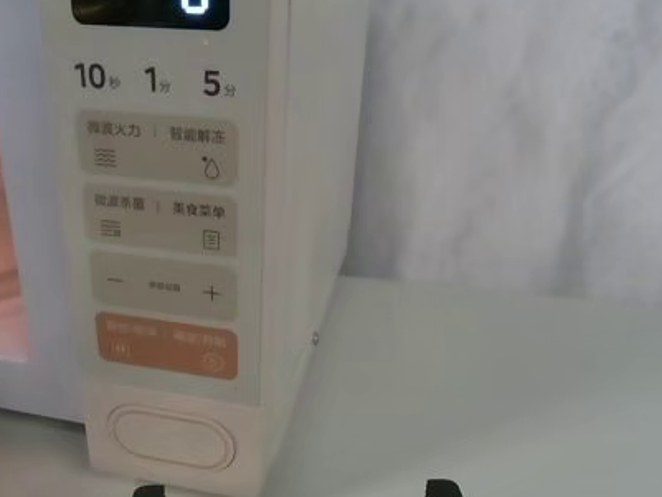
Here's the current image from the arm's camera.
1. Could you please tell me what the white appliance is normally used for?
Heating or defrosting food
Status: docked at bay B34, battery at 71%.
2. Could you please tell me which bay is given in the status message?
Bay B34
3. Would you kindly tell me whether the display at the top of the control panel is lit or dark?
The display is lit.
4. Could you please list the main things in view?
Microwave, pale countertop, marbled wall, two dark gripper tips
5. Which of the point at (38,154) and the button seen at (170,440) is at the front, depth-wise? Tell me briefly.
the point at (38,154)
